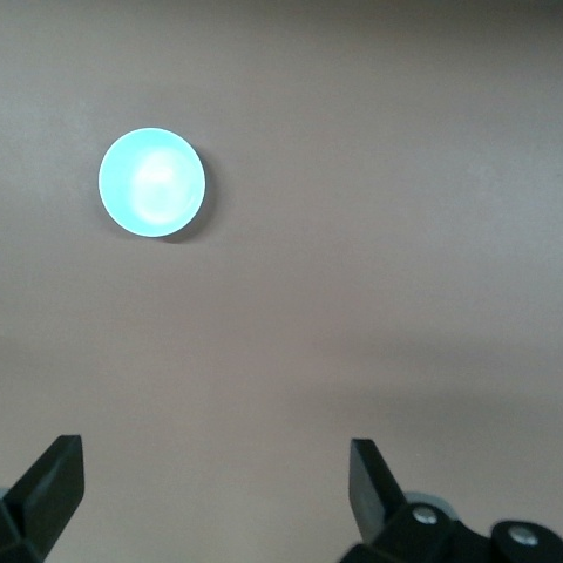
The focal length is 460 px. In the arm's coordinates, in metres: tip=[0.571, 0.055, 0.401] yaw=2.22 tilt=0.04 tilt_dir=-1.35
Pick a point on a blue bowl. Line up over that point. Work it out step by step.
Blue bowl: at (151, 183)
Spot straight below the gripper: (250, 298)
Error right in the picture ≈ -0.116 m
Error up in the picture ≈ 0.142 m
Picture right, in the arm's axes = (cos(yaw), sin(yaw)) = (cos(2.22), sin(2.22)) = (-0.605, 0.797)
Picture up, in the arm's axes = (-sin(yaw), cos(yaw)) = (-0.797, -0.605)
Move = error right × picture right + error up × picture up = -0.116 × (-0.605, 0.797) + 0.142 × (-0.797, -0.605) = (-0.043, -0.178) m
New position = tip + move = (0.571, 0.055) + (-0.043, -0.178) = (0.528, -0.123) m
Distance to move = √((-0.043)² + (-0.178)²) = 0.183 m
Already lined up (within 0.02 m)? 0.183 ≥ 0.02, so no
